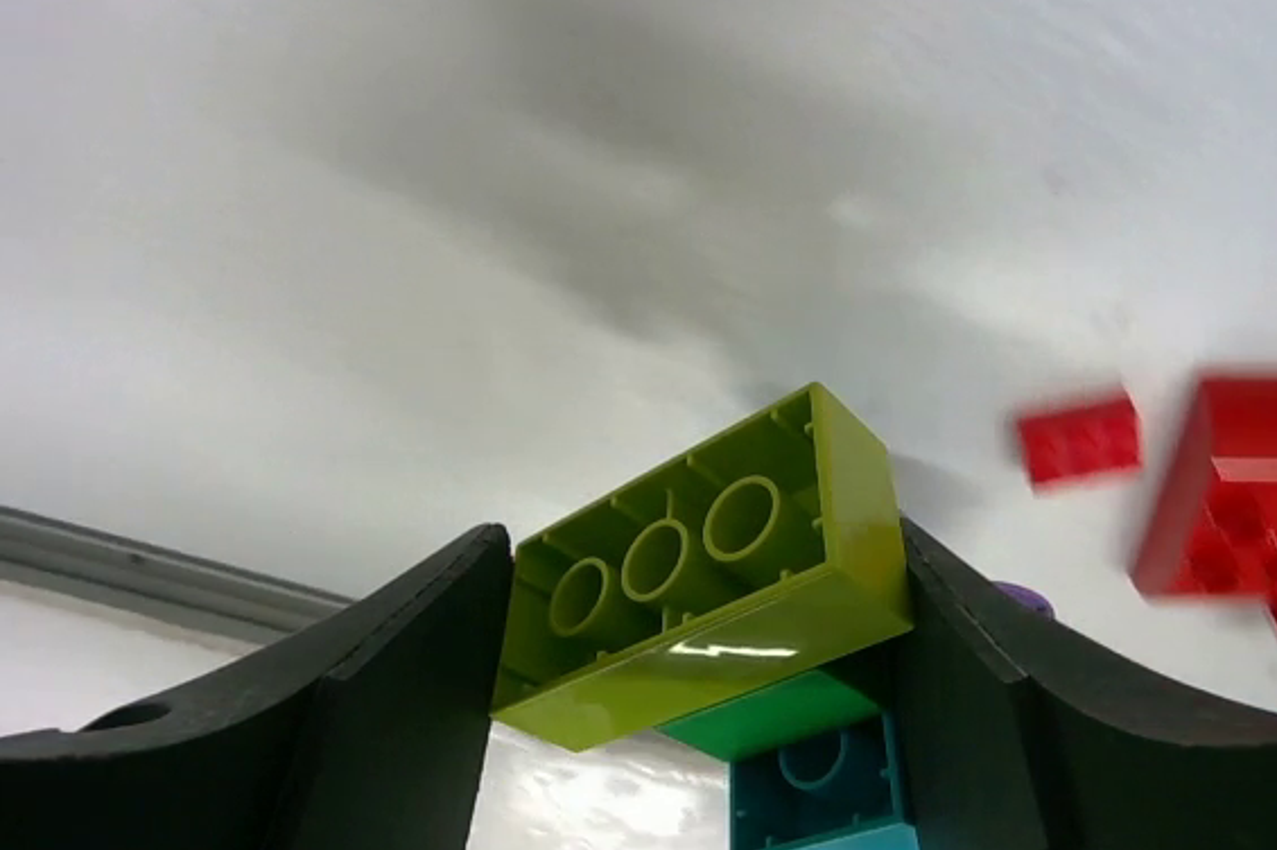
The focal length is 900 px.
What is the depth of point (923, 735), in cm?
11.8
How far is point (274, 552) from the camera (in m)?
0.241
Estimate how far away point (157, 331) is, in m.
0.196
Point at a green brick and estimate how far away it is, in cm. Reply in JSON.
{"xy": [740, 566], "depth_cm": 12.0}
